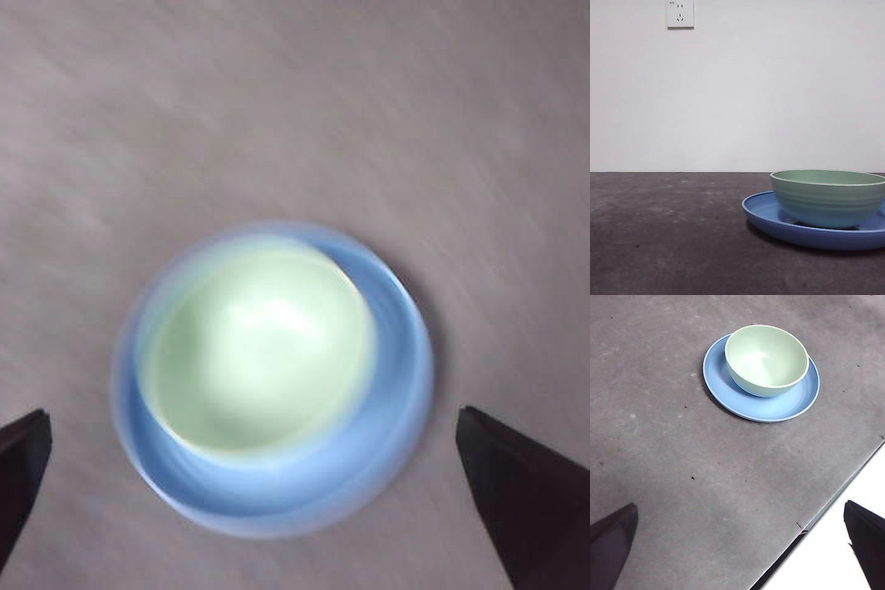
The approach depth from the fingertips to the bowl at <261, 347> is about 0.237 m.
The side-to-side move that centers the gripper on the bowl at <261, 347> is 0.005 m right.
